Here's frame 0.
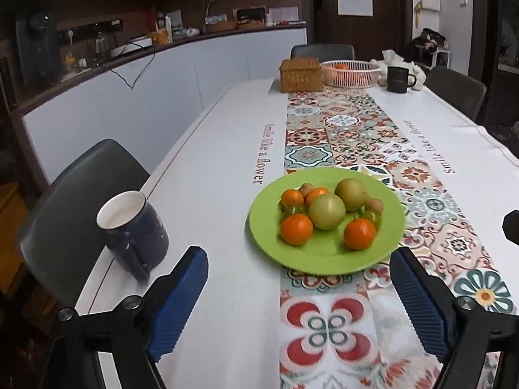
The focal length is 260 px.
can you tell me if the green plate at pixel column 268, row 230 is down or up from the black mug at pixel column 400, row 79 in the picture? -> down
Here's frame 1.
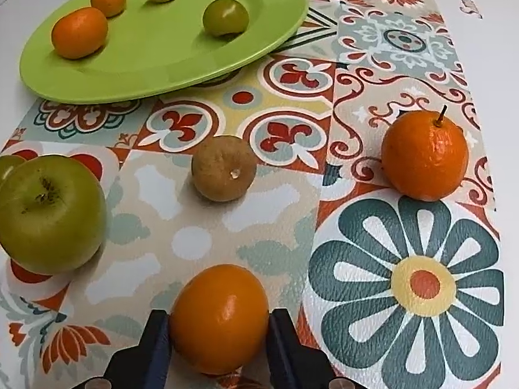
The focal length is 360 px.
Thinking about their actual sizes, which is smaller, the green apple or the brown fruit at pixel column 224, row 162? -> the brown fruit
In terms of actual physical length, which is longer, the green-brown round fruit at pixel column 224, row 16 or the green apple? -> the green apple
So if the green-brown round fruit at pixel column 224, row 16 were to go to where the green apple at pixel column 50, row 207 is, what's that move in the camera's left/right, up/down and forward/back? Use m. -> left: 0.066 metres, down: 0.123 metres and back: 0.075 metres
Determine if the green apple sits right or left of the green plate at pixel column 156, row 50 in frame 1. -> left
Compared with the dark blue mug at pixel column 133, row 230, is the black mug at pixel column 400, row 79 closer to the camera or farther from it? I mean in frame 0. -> farther
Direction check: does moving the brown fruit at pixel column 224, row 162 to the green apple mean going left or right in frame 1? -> left
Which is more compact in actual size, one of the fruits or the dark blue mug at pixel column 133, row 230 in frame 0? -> one of the fruits
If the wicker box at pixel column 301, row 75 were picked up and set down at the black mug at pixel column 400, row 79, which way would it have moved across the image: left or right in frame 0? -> right
